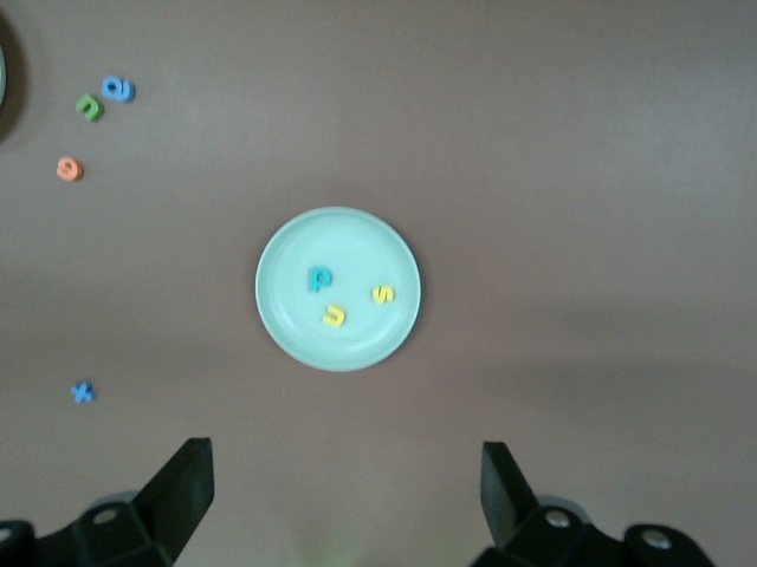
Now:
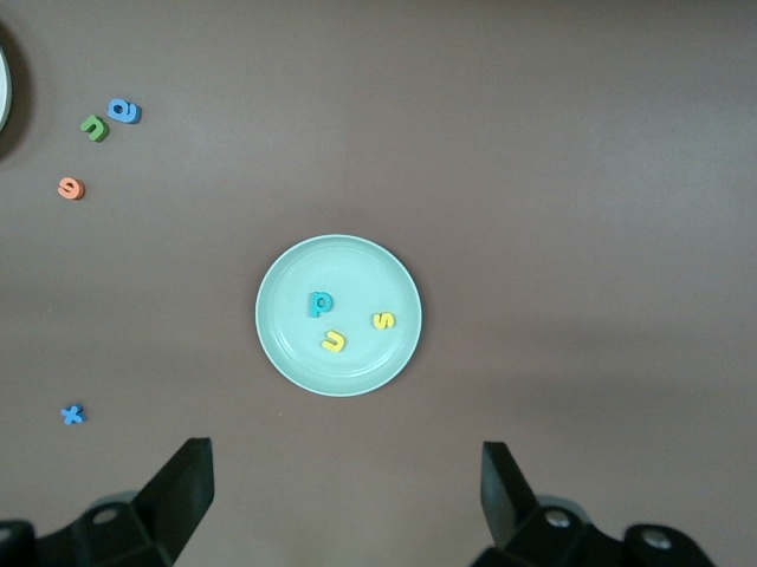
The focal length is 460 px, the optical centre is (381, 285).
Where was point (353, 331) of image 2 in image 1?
[352, 305]
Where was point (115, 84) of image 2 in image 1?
[108, 62]
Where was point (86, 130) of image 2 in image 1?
[82, 110]
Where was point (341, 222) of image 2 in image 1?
[338, 196]
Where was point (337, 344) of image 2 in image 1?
[338, 318]
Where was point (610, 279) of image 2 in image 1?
[611, 247]
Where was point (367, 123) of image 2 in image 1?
[361, 94]
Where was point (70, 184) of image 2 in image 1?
[68, 165]
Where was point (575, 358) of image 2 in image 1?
[576, 328]
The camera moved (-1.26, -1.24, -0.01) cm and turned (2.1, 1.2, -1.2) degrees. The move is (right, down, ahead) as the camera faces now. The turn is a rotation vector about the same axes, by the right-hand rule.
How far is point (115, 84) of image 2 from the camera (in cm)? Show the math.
In image 1: (108, 62)
Lens distortion: small
With the camera's turn undone = (108, 62) rotated by (-2.1, -1.2, 1.2) degrees = (104, 74)
Disparity in x = 104 − 115 = -11 px
Pixels from centre = 104 − 381 = -277 px
Depth = (focal length × move right − pixels from centre × move ahead) / disparity = (460 × (-1.26) − (-277) × (-0.01)) / (-11) = (-579.6 − 2.77) / (-11) = -582.37 / (-11) = 52.9 cm
